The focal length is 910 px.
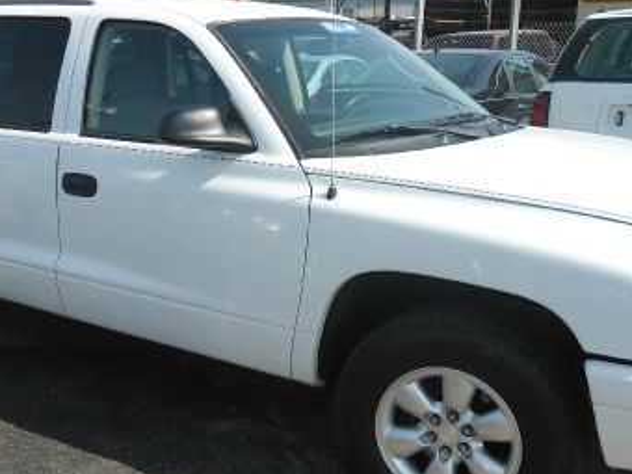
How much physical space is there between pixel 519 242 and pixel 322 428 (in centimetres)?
159

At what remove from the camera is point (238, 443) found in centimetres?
383

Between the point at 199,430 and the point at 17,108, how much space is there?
1676 mm

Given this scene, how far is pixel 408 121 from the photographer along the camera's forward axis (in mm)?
3691

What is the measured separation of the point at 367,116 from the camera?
362cm

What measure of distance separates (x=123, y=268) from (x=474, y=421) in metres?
1.60

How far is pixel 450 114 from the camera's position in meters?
3.92

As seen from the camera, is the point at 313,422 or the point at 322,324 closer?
the point at 322,324

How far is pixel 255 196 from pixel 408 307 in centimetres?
68

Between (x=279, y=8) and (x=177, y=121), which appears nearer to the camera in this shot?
(x=177, y=121)

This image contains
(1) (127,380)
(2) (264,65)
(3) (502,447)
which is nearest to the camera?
(3) (502,447)

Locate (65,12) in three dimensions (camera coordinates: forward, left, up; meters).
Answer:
(4.09, 1.11, 0.99)

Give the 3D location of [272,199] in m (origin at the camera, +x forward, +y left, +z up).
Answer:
(3.26, 0.16, 0.13)

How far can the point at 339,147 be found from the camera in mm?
3335

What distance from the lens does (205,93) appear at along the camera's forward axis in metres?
3.59

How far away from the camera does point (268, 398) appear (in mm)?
4327

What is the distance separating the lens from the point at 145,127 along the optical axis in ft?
12.2

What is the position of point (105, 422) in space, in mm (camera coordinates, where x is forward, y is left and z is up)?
(4020, 953, -838)

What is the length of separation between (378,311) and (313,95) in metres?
0.91

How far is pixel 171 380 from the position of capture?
14.9ft

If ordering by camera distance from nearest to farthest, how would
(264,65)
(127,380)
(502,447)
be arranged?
(502,447) → (264,65) → (127,380)

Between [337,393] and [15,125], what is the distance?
2000mm

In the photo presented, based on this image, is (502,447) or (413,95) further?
(413,95)
